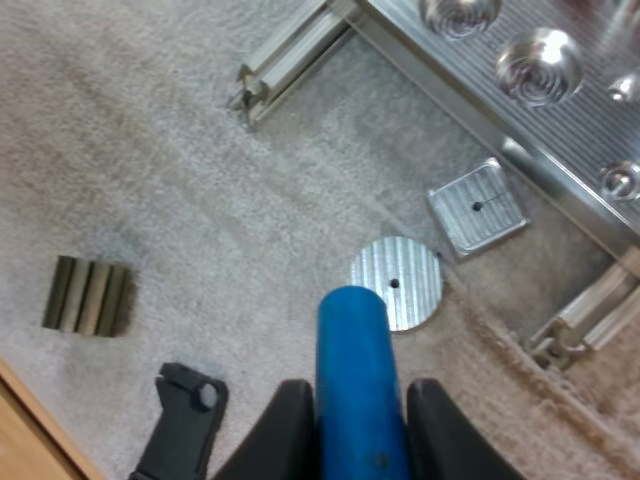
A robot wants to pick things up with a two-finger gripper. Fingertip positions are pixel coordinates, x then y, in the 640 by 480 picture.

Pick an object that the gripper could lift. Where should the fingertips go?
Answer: [[78, 363], [117, 237]]

